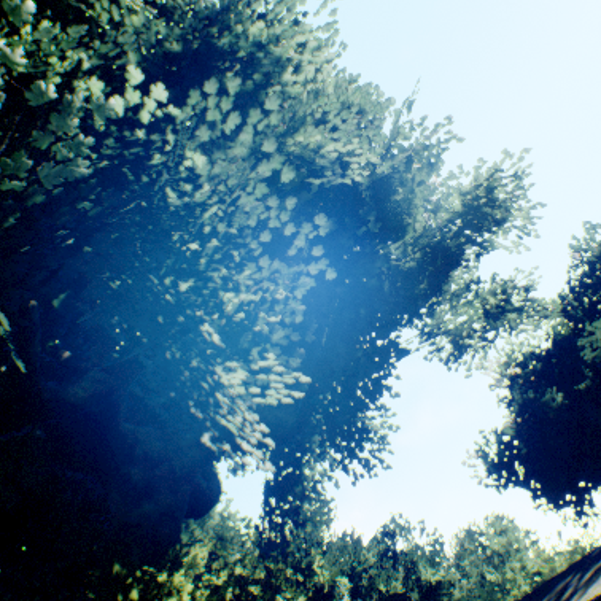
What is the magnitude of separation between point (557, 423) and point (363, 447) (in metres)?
15.4

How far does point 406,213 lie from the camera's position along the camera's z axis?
26.8 m

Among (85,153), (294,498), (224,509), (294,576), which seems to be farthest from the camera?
(224,509)

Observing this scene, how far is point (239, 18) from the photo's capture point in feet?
61.6

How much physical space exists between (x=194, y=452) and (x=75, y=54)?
554 inches

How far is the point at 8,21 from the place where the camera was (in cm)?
1379

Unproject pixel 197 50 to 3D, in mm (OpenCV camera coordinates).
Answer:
(-3745, -9425, 18640)

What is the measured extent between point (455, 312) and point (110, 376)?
20768 mm

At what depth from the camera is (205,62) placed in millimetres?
19661

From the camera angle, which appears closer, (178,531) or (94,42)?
(94,42)

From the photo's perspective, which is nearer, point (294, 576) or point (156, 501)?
point (156, 501)

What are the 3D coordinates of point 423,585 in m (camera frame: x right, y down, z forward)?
(13.54, 29.43, 57.01)

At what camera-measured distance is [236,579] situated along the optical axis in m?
47.4

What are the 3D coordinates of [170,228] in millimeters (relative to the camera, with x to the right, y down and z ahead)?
(-3405, -2093, 14450)

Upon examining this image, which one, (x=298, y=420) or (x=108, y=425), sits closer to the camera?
(x=108, y=425)

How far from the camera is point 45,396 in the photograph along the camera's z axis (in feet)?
46.4

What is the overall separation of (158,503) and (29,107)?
13008 millimetres

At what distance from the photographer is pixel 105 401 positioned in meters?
16.9

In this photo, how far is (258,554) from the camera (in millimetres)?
53616

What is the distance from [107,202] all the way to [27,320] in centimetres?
337

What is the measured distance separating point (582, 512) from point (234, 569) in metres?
29.1

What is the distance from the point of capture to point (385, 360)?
22977 millimetres

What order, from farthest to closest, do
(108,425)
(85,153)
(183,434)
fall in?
(108,425) > (183,434) > (85,153)
